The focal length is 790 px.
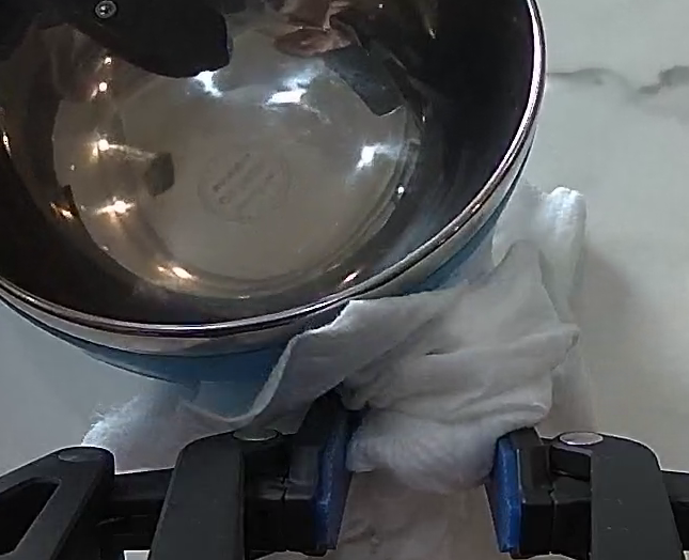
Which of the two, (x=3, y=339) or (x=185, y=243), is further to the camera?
(x=3, y=339)

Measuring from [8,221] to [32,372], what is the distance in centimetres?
7.0

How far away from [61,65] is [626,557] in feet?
0.488

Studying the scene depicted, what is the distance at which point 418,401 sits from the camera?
0.390ft

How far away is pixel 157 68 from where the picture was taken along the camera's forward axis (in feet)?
0.542

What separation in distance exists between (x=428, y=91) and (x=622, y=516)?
0.324ft

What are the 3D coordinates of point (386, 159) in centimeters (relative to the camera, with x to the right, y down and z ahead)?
(0.8, -2.4, 15.7)

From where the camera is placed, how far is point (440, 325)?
0.119 m

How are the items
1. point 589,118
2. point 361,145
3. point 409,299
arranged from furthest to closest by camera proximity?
1. point 589,118
2. point 361,145
3. point 409,299

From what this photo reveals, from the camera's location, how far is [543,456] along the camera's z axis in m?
0.107

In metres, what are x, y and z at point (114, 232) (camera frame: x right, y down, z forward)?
(-0.048, -0.009, 0.161)

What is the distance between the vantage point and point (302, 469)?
0.102 m

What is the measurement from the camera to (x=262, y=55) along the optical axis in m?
0.170

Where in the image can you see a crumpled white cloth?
(478, 346)

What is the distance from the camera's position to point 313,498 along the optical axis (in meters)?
0.096

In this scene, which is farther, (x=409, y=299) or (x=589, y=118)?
(x=589, y=118)

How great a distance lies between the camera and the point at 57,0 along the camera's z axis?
0.154 metres

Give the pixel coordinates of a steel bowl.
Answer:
(232, 155)

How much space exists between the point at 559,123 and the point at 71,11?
0.464ft
